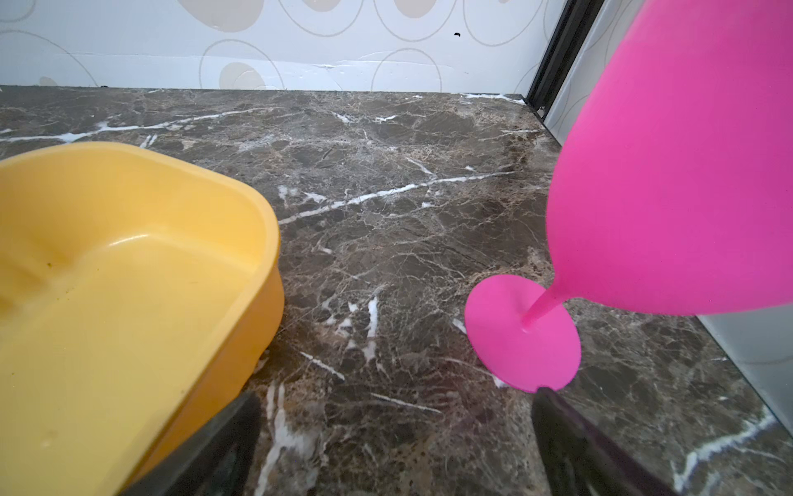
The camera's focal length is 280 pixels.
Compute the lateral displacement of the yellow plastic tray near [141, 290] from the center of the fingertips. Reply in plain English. Should be 0.155 metres left.
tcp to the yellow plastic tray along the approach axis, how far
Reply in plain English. 0.081 metres along the approach axis.
